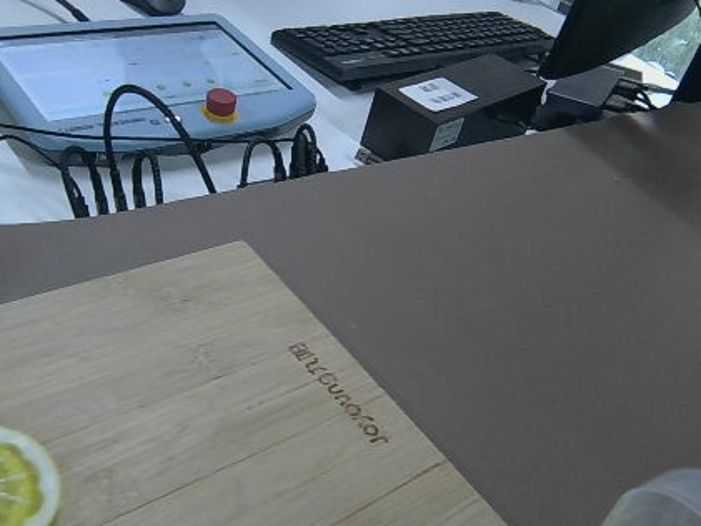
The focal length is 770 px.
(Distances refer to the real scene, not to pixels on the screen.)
Query: Tell me how far it is between pixel x=565, y=190 and pixel x=50, y=140. Tell me briefly.
Result: 428 millimeters
Query: When you look at this picture and think about how far things are from the camera, which would you say is nearer, pixel x=30, y=52 or pixel x=428, y=278? Answer in a sentence.
Result: Pixel x=428, y=278 is in front.
Query: Can you tell if pixel x=162, y=27 is more than 1500 millimeters away from the camera? (yes/no)
Result: No.
Query: Which one is closer up, pixel x=660, y=441 or pixel x=134, y=34? Tell me briefly.
Result: Pixel x=660, y=441, by the look of it.
